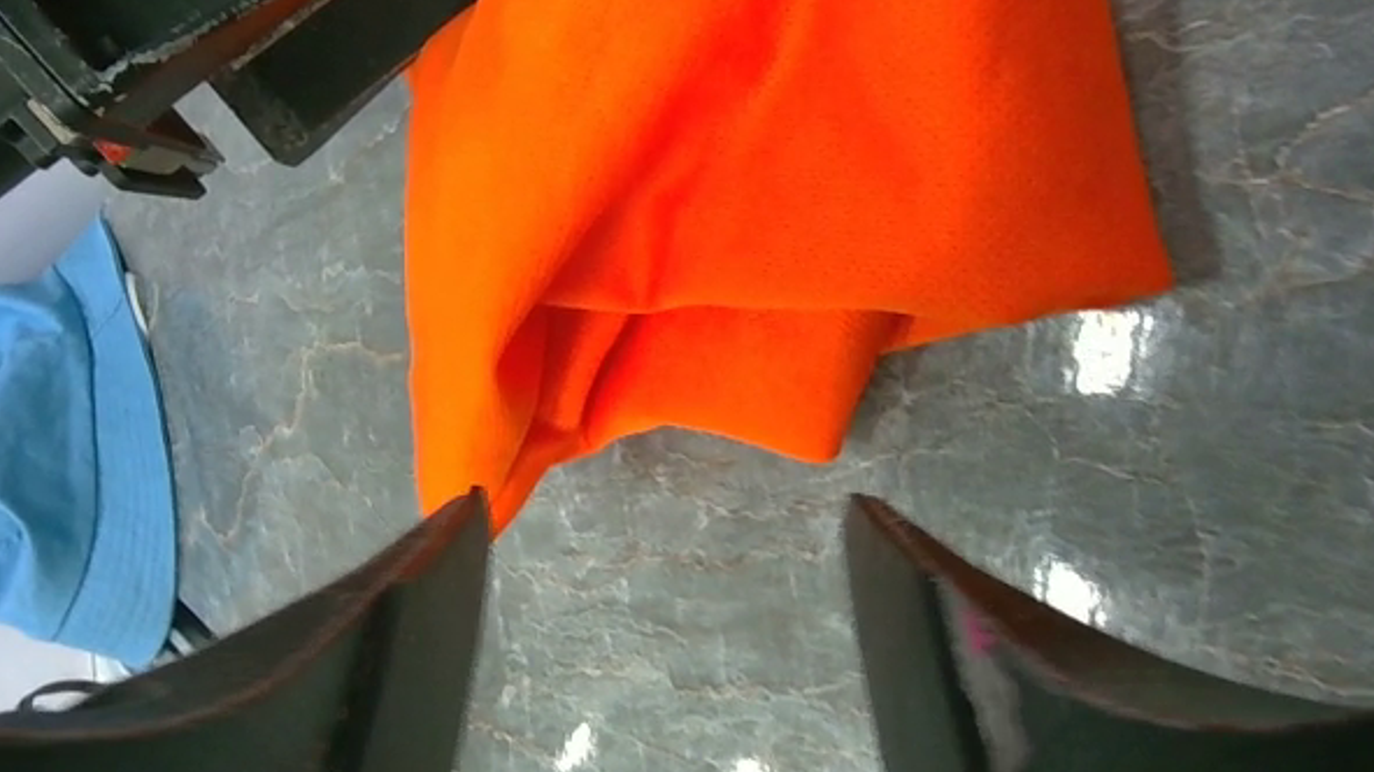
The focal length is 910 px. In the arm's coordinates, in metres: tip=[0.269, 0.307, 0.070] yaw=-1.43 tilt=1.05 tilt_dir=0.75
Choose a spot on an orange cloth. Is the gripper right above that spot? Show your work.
Orange cloth: pixel (773, 108)
Where the gripper would land: (859, 475)
Error right in the picture ≈ 0.006 m (measured in the arm's xy plane; from this camera angle, the point appears left of the landing spot)
Error up in the picture ≈ 0.068 m
Picture right, in the arm's axes = (cos(yaw), sin(yaw)) = (cos(-1.43), sin(-1.43)) = (0.140, -0.990)
Picture up, in the arm's axes = (-sin(yaw), cos(yaw)) = (0.990, 0.140)
Move = error right * picture right + error up * picture up = 0.006 * (0.140, -0.990) + 0.068 * (0.990, 0.140) = (0.068, 0.004) m
Goal = tip + move = (0.269, 0.307) + (0.068, 0.004) = (0.337, 0.311) m
Length of the move = sqrt(0.068^2 + 0.004^2) = 0.068 m
Lined up (within 0.02 m)? 0.068 >= 0.02, so no
